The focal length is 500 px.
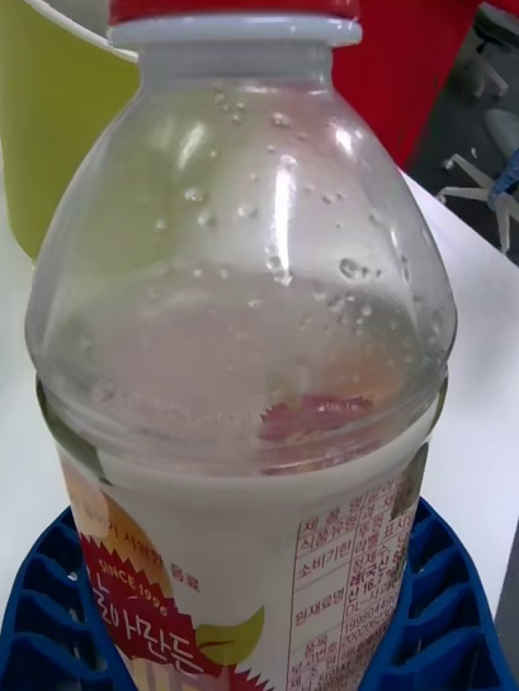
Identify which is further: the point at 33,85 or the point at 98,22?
the point at 98,22

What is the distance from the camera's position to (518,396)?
23.87 inches

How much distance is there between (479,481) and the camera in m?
0.51

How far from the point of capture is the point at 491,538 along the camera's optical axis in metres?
0.47

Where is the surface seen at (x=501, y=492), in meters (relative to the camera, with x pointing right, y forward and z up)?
(0.247, 0.512, -0.150)

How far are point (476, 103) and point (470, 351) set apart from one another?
336.0cm

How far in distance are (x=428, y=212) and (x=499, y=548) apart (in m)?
0.48

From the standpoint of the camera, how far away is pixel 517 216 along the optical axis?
2.47 m

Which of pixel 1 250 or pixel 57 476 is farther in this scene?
pixel 1 250

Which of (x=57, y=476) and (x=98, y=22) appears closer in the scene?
(x=57, y=476)

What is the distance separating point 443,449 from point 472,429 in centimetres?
5.7

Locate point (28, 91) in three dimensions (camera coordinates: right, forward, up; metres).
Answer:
(-0.137, 0.288, 0.151)

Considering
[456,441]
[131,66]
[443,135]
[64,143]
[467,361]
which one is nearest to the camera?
[131,66]

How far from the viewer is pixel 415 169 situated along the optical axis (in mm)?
2542

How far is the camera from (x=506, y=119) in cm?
221.5

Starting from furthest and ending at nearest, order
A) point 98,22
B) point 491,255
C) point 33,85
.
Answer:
point 491,255, point 98,22, point 33,85

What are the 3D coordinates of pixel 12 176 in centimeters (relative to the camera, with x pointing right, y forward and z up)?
(-18.5, 36.6, 12.7)

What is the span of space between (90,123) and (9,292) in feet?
0.59

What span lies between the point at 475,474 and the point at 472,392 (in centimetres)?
10.4

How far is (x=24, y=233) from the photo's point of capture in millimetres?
408

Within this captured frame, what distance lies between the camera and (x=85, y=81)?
0.26 metres

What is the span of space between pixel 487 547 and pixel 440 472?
0.08 meters

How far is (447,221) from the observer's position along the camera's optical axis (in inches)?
29.91
